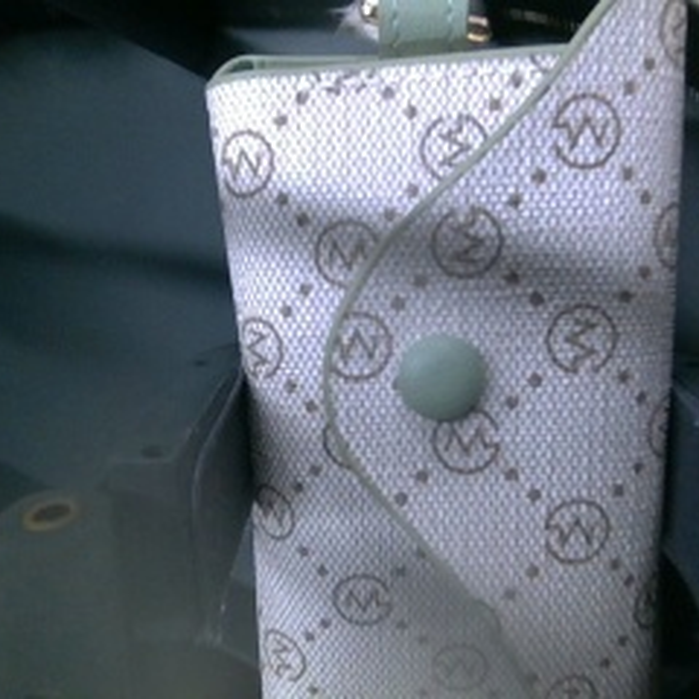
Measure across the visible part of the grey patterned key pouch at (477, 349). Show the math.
Real span ~ 5.4 cm
Endpoints: (243, 349), (671, 349)
Span in the image = 671 - 243 = 428 px
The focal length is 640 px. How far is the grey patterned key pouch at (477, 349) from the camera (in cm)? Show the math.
Depth = focal length * real span / span in the image = 640 * 5.4 / 428 = 8.1 cm
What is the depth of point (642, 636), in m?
0.085
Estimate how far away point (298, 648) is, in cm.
9.0
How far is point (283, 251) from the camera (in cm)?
7.8
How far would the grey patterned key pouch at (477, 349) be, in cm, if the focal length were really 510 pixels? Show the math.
Depth = focal length * real span / span in the image = 510 * 5.4 / 428 = 6.4 cm
